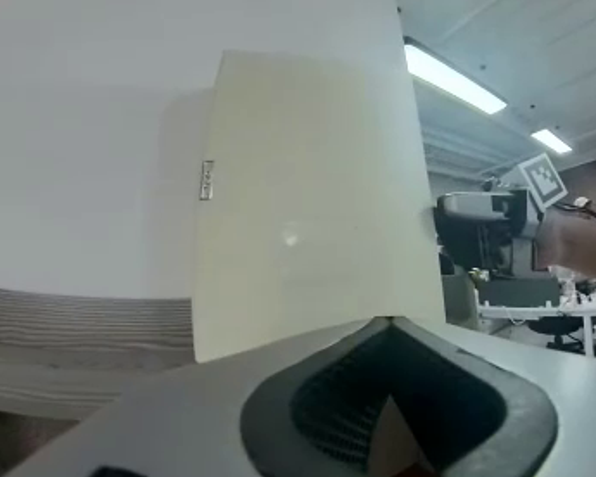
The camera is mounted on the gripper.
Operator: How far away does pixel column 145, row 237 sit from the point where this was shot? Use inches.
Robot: 11.6 inches.
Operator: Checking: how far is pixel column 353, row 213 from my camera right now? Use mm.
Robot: 255 millimeters.
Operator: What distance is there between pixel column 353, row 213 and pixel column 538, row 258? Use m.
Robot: 0.244 meters.
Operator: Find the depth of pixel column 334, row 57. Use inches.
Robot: 15.9 inches.
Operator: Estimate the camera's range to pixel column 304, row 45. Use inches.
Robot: 15.3 inches.
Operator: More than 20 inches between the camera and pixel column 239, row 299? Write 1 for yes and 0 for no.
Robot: 0
